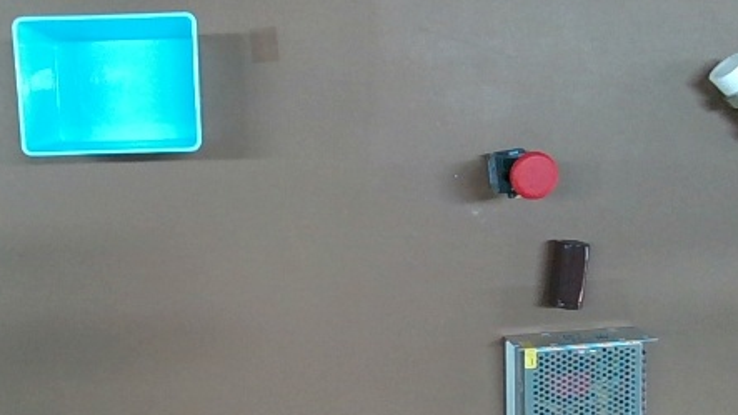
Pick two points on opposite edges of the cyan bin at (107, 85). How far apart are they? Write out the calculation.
True size ≈ 15.2 cm
Edges: (17, 87), (198, 81)
Size in the image = √((198 − 17)² + (87 − 81)²) = 181 px
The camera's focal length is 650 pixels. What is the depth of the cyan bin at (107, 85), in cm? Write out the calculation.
Distance = focal length × true size ÷ size in the image = 650 × 15.2 ÷ 181 = 54.6 cm
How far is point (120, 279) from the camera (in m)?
0.598
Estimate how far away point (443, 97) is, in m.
0.582
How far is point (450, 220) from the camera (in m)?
0.597
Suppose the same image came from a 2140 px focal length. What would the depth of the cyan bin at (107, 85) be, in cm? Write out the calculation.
Distance = focal length × true size ÷ size in the image = 2140 × 15.2 ÷ 181 = 179.7 cm
